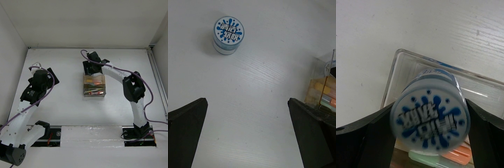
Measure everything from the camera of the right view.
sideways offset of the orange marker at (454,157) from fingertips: Right by 0.029 m.
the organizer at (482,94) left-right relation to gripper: Right.
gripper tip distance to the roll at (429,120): 0.052 m.
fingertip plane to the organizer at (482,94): 0.032 m.
